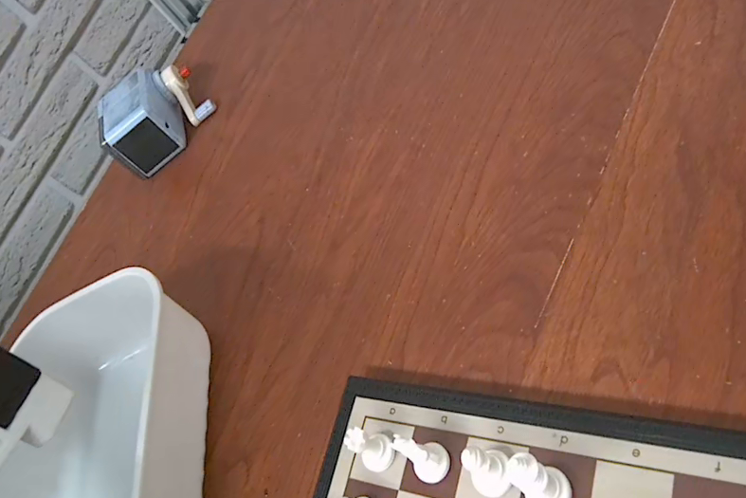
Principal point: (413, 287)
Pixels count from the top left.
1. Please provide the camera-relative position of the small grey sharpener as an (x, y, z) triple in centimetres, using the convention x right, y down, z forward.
[-21.7, -14.1, 57.2]
